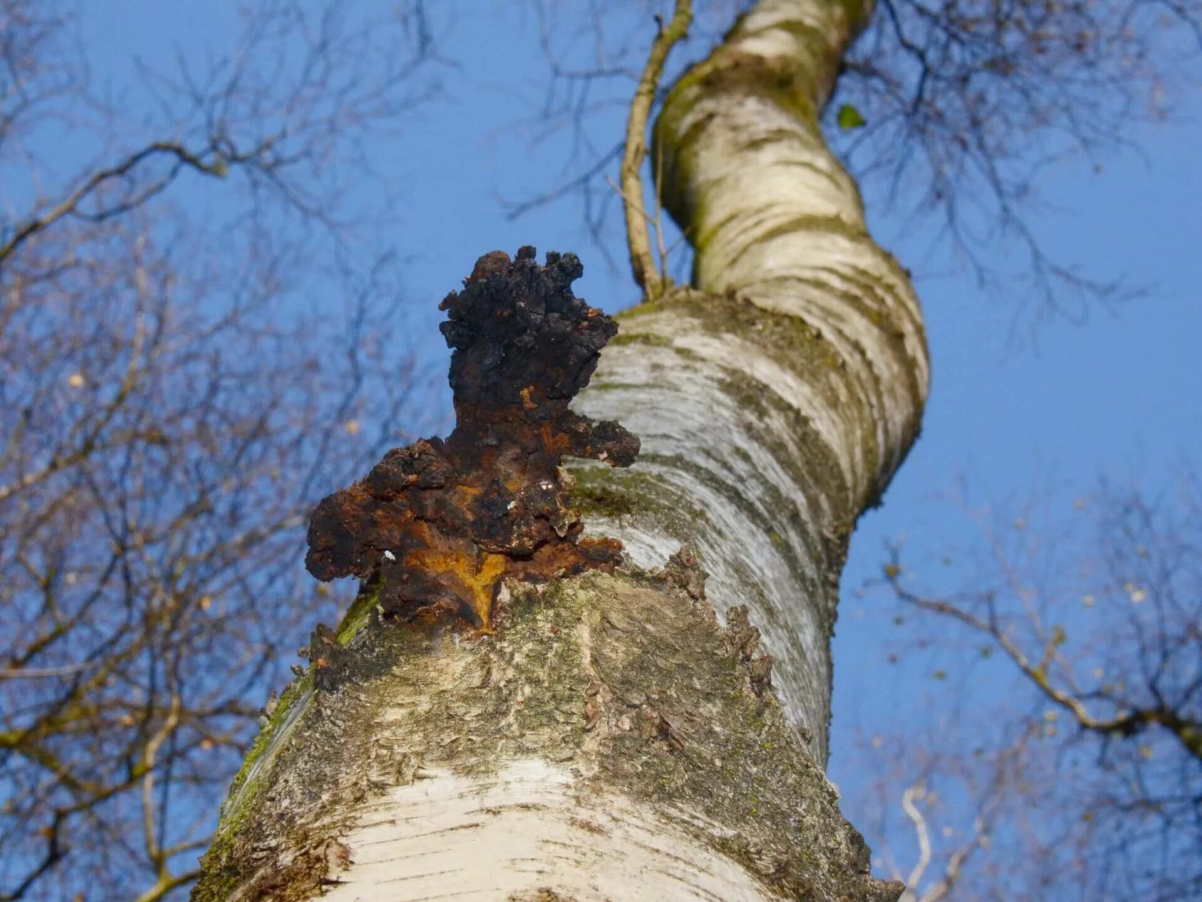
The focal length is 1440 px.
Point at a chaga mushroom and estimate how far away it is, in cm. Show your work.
Location: (486, 456)
Edge pixels: (399, 615), (583, 269)
Apparent size = sqrt((583 - 399)^2 + (615 - 269)^2) = 392 px
True size: about 22.0 cm
Depth = focal length * true size / apparent size = 1440 * 22.0 / 392 = 80.8 cm
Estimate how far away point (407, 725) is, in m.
0.724
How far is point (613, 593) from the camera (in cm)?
80.1
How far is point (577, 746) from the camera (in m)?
0.705
